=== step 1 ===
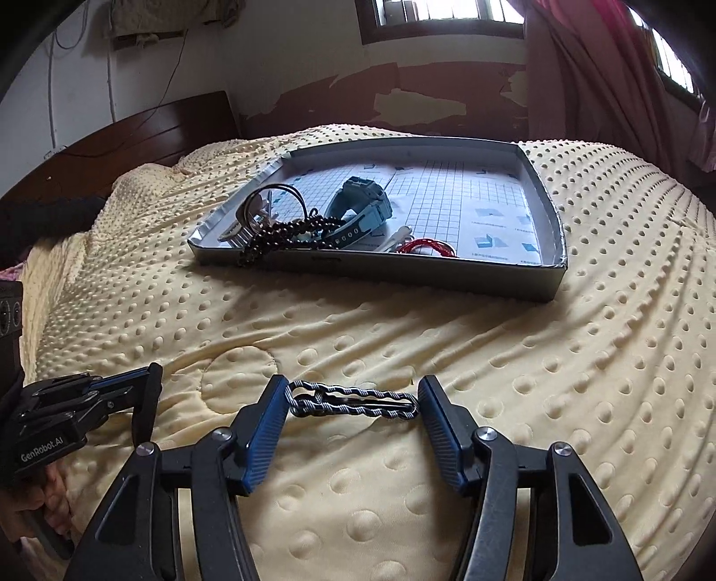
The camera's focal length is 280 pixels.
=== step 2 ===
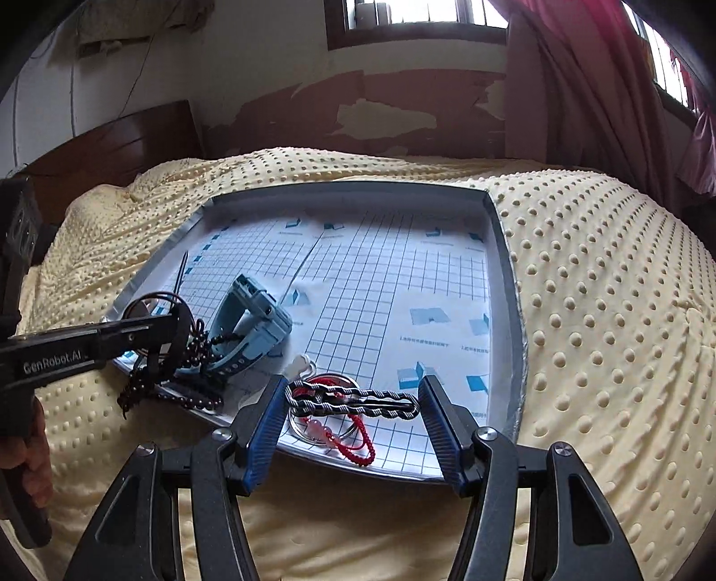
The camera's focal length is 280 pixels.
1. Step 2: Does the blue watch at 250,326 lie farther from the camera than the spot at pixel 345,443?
yes
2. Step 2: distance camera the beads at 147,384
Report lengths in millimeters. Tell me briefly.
Its depth is about 129 millimeters.
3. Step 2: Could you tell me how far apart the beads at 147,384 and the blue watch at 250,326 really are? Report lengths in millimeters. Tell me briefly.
About 79 millimeters, straight-line.
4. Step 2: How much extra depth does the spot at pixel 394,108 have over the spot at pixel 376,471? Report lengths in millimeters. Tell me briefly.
667 millimeters more distance.
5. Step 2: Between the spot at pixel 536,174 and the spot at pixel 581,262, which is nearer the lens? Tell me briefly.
I'd say the spot at pixel 581,262.
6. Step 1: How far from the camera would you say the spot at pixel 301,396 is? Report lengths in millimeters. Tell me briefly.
114 millimeters, roughly.
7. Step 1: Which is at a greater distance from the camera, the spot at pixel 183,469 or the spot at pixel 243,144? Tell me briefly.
The spot at pixel 243,144 is the more distant one.
